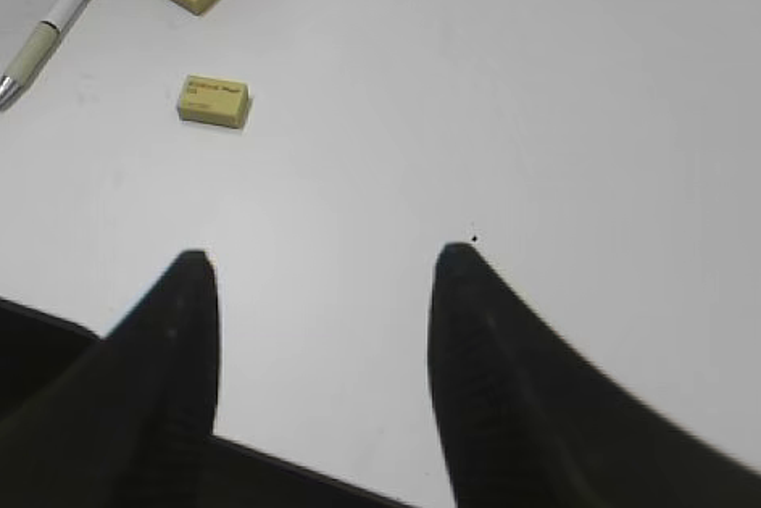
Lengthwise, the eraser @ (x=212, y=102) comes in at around 0.032 m.
